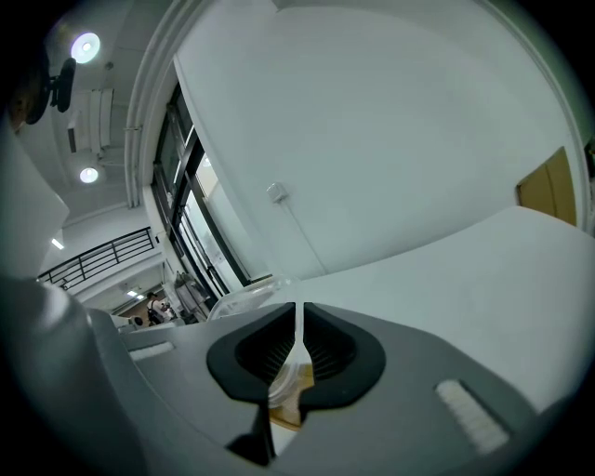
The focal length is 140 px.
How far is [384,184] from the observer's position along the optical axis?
0.503m

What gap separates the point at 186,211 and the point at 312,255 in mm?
2695

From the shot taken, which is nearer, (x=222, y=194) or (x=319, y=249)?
(x=319, y=249)

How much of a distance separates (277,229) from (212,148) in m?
0.859

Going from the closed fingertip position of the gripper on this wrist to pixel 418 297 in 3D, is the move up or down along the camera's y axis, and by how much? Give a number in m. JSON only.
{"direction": "down", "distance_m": 0.096}

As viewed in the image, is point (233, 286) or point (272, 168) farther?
point (233, 286)

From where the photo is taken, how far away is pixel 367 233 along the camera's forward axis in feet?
1.960

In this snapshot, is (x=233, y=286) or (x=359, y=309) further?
(x=233, y=286)

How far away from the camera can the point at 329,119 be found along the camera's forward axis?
1.676 feet

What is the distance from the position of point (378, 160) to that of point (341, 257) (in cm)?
48.0

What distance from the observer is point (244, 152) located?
77.5 cm

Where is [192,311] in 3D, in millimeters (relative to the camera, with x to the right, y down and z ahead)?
(-2333, 1706, 2426)

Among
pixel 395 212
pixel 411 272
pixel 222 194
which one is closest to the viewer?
pixel 411 272

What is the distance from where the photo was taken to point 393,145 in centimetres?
43.5

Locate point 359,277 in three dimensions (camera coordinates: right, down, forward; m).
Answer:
(0.237, 0.166, 0.505)

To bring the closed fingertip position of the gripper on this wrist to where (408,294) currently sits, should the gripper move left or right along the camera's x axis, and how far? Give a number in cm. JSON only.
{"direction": "right", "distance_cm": 28.6}

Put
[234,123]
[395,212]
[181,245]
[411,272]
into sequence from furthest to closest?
[181,245], [234,123], [395,212], [411,272]

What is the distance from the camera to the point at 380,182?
1.668 ft

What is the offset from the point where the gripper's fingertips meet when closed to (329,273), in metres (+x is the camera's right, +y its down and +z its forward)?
(0.183, 0.166, 0.653)

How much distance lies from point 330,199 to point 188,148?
7.172ft

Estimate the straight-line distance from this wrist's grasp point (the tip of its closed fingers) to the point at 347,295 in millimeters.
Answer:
418

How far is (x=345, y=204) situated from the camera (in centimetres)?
60.9

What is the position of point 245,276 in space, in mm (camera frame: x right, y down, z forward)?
(-717, 570, 1802)

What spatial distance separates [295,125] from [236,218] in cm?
126.5

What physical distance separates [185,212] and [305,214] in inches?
105.80

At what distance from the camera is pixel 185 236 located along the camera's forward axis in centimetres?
256.4

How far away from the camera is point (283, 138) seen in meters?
0.639
